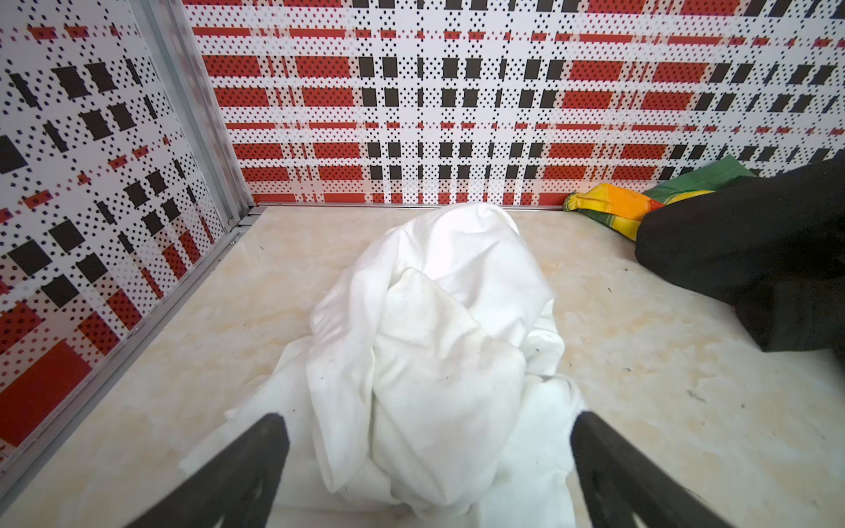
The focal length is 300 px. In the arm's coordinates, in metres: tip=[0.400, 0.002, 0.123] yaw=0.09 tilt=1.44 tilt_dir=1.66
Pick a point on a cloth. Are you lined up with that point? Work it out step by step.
Cloth: pixel (429, 409)
Where the gripper would land if lowered vertically: below the image
Error right in the image ≈ 0.002 m
Error up in the image ≈ 0.042 m
Image right, in the arm's axes = (cos(yaw), sin(yaw)) = (cos(0.09), sin(0.09)) = (0.996, 0.090)
Image up, in the arm's axes = (-sin(yaw), cos(yaw)) = (-0.090, 0.996)
Move = error right * image right + error up * image up = 0.002 * (0.996, 0.090) + 0.042 * (-0.090, 0.996) = (-0.002, 0.042) m
New position = tip + move = (0.400, 0.002) + (-0.002, 0.042) = (0.398, 0.044) m
Length of the move = sqrt((-0.002)^2 + 0.042^2) = 0.042 m
Lined up (within 0.02 m)? 0.042 >= 0.02, so no
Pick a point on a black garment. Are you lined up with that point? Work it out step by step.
Black garment: pixel (749, 244)
Where the gripper would land if lowered vertically: below the image
Error right in the image ≈ 0.312 m
Error up in the image ≈ 0.192 m
Image right, in the arm's axes = (cos(yaw), sin(yaw)) = (cos(0.09), sin(0.09)) = (0.996, 0.090)
Image up, in the arm's axes = (-sin(yaw), cos(yaw)) = (-0.090, 0.996)
Move = error right * image right + error up * image up = 0.312 * (0.996, 0.090) + 0.192 * (-0.090, 0.996) = (0.293, 0.219) m
New position = tip + move = (0.400, 0.002) + (0.293, 0.219) = (0.693, 0.221) m
Length of the move = sqrt(0.293^2 + 0.219^2) = 0.366 m
Lined up (within 0.02 m)? 0.366 >= 0.02, so no
